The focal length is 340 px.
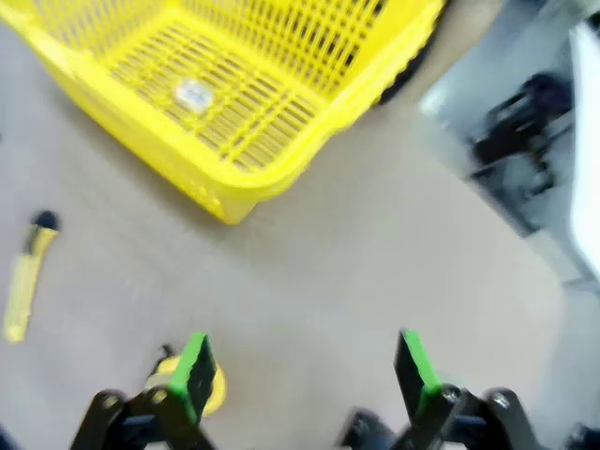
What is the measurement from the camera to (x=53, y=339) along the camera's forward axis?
0.880 ft

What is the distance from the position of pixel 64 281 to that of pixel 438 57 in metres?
0.614

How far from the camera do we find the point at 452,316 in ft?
1.207

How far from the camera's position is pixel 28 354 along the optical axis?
25.6cm

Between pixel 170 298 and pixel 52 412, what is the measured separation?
188 millimetres

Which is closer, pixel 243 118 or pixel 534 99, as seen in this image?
pixel 243 118

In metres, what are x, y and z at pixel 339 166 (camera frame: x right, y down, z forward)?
(0.045, -0.076, 0.380)

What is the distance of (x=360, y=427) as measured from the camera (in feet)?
0.961

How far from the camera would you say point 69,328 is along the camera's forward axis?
27.6 cm

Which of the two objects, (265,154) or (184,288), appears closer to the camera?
(184,288)

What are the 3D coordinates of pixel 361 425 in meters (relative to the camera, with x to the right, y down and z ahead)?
(0.060, 0.189, 0.295)

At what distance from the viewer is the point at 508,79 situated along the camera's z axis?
2.012 meters

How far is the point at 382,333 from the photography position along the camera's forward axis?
0.345 metres

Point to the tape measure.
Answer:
[219, 387]

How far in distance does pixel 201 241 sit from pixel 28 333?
21.8 cm

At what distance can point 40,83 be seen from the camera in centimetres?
32.9

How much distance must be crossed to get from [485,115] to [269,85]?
1929 millimetres

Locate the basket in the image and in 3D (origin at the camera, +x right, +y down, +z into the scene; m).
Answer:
(234, 103), at (-0.075, -0.150, 0.369)

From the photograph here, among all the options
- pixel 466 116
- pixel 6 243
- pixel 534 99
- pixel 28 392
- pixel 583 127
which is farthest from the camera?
pixel 466 116
